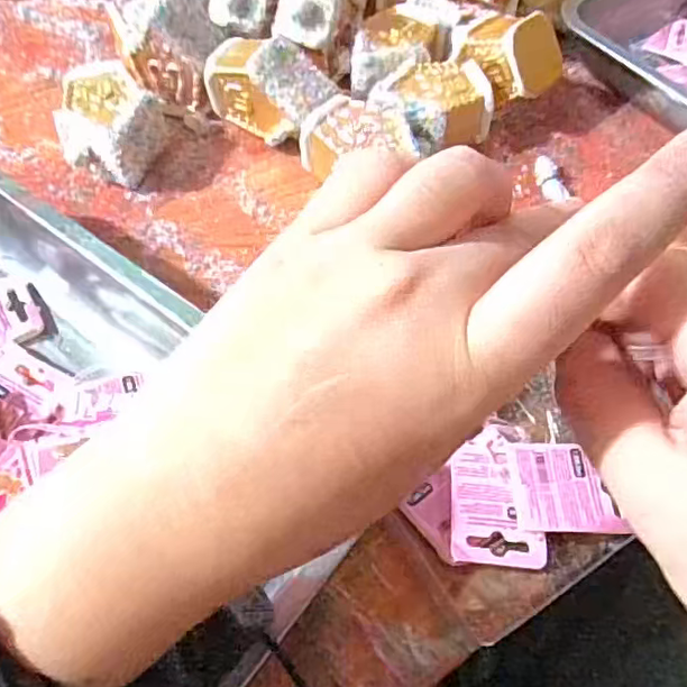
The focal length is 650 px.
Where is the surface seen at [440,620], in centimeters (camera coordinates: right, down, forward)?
(4.5, 12.9, 30.3)

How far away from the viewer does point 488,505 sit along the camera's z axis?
317 millimetres

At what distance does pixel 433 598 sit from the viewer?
0.307 meters

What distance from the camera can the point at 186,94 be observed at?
481mm

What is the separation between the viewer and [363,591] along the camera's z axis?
0.308 metres

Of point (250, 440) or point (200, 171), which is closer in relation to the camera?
point (250, 440)

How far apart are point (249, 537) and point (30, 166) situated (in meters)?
0.412

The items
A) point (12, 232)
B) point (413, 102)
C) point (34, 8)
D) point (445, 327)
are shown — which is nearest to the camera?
point (445, 327)

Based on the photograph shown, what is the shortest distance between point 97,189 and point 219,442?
1.184ft

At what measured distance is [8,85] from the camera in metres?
0.516

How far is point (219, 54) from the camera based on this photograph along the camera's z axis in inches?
17.79

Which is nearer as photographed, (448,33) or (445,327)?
(445,327)

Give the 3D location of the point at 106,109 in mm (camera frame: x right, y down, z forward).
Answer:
(-161, -158, 438)

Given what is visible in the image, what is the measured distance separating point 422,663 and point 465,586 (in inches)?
1.58

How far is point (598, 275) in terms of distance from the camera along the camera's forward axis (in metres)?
0.138

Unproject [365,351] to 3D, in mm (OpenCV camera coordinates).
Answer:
(5, 2, 146)

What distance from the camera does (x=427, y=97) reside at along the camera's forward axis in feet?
1.462

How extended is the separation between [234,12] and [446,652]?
447mm

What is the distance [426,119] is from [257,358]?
0.335 meters

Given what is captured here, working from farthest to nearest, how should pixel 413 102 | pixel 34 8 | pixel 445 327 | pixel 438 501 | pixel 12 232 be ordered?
1. pixel 34 8
2. pixel 413 102
3. pixel 12 232
4. pixel 438 501
5. pixel 445 327

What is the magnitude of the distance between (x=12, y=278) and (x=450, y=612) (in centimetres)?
31.5

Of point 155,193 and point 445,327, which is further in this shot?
point 155,193

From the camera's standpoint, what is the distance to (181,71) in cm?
46.2
